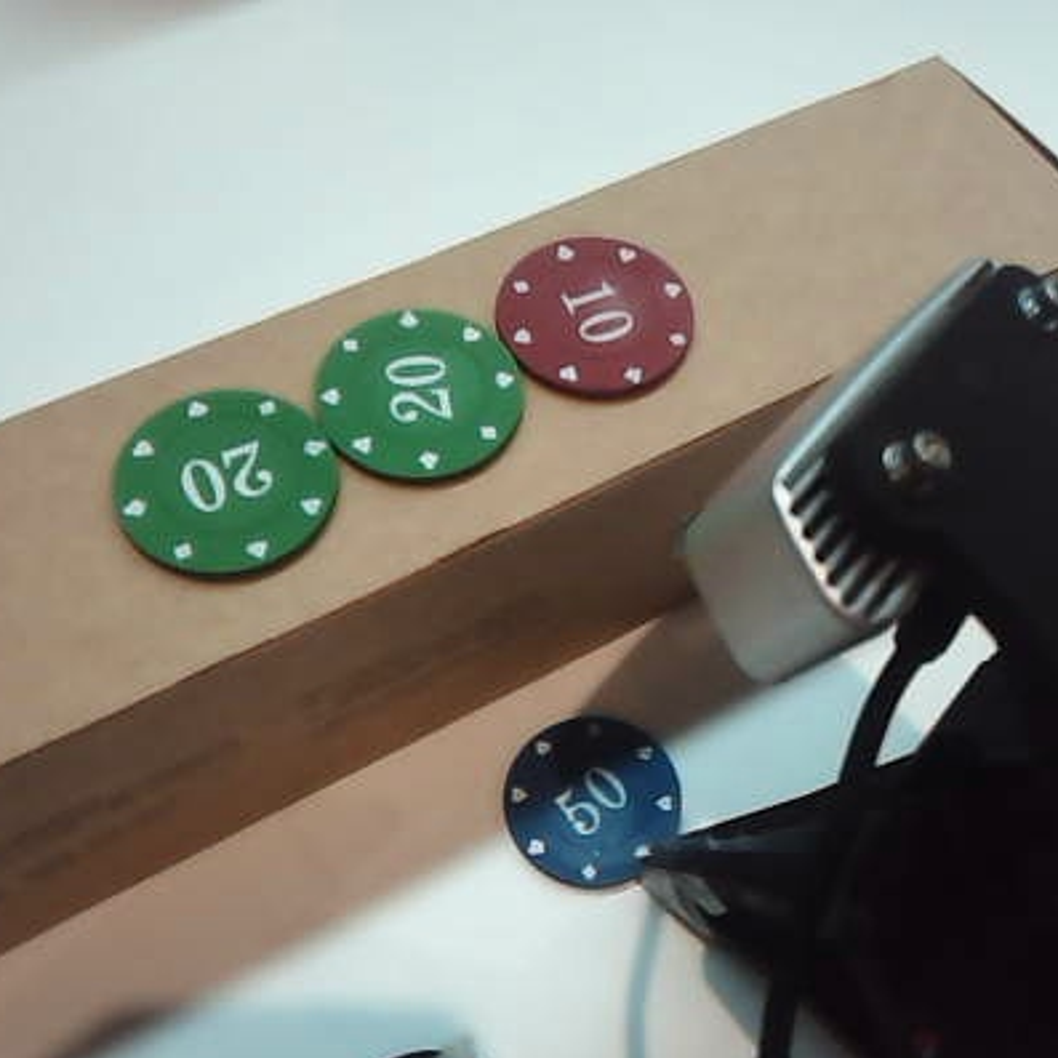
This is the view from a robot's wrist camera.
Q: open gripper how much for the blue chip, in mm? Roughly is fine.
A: 39
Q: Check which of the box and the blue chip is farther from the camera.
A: blue chip
